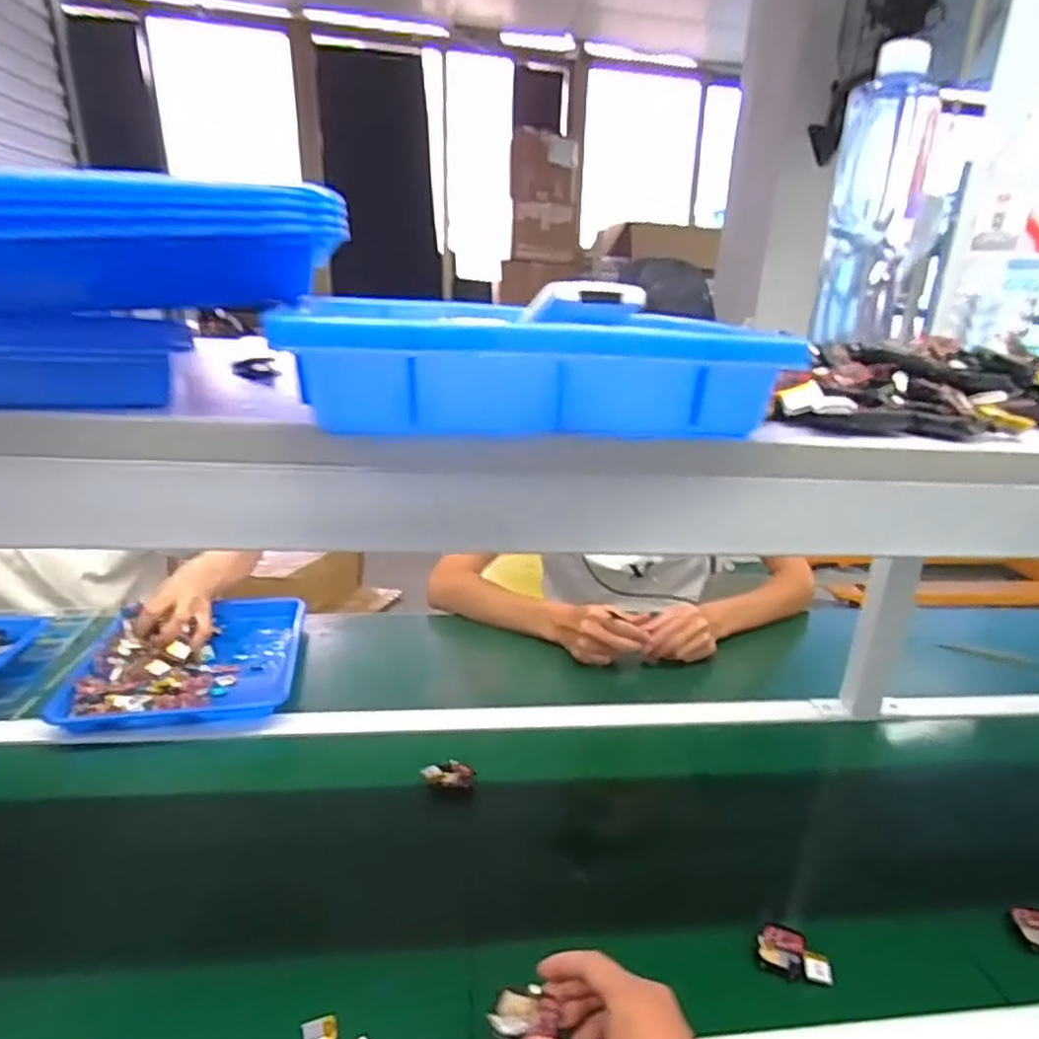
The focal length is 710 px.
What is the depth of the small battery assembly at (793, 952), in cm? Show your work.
Edge pixels: (754, 941), (832, 968)
True span ≈ 6.7 cm
Apparent span = √((832 - 754)² + (968 - 941)²) = 83 px
Depth = focal length · true span / apparent span = 710 · 6.7 / 83 = 57.3 cm
